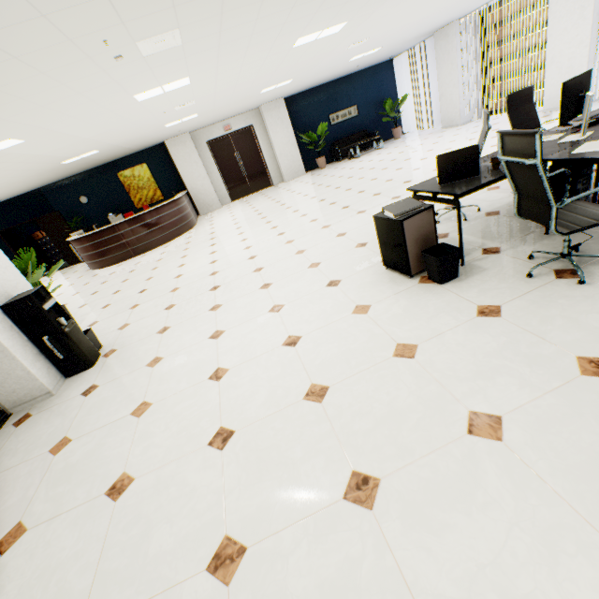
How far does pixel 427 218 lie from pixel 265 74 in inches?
249

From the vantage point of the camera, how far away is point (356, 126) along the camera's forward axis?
44.4 ft

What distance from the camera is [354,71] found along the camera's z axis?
40.5ft

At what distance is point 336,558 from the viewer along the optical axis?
135 centimetres

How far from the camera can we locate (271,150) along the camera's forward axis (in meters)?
13.0

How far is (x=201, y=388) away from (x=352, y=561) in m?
1.81

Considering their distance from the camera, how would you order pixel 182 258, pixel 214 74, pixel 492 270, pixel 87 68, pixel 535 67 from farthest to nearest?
1. pixel 535 67
2. pixel 182 258
3. pixel 214 74
4. pixel 87 68
5. pixel 492 270

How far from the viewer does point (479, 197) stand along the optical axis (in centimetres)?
445

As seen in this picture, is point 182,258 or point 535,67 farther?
point 535,67

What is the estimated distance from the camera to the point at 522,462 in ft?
4.68

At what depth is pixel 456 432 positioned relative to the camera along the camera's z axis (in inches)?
64.8

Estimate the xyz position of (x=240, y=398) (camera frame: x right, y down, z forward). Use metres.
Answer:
(-0.48, 0.80, 2.44)

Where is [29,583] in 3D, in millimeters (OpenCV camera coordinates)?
(-1533, 1613, 1700)

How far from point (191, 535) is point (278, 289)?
275 centimetres

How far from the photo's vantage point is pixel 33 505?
2.18 meters

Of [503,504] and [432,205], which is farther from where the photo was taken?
[432,205]

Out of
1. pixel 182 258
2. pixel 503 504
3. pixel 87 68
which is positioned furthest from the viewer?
pixel 182 258

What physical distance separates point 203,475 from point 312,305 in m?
1.92

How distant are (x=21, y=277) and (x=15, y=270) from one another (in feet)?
0.31

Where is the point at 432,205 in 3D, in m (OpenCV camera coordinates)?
(1.29, -0.91, 2.90)

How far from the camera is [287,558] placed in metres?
1.41

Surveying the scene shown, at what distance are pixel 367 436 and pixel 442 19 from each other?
1143 cm

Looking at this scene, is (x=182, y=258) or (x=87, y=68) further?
(x=182, y=258)
